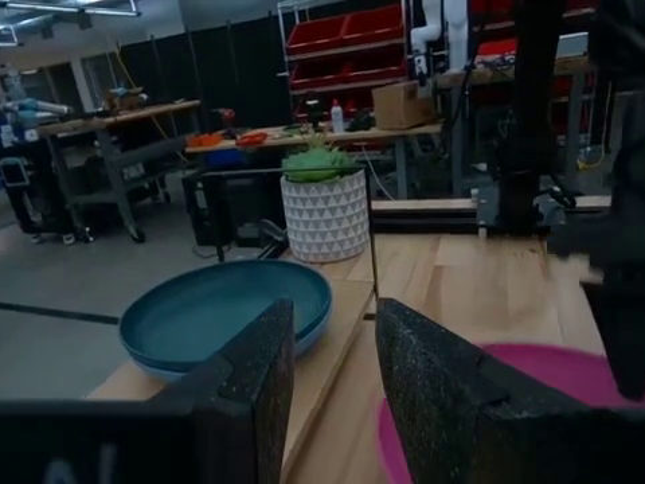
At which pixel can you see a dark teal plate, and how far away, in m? (226, 312), 0.45 m
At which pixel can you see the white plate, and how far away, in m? I can't tell, because I don't see any white plate.
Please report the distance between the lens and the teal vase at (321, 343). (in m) I'd need a view that shows the teal vase, and this one doesn't.
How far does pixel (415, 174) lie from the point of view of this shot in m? 3.20 m
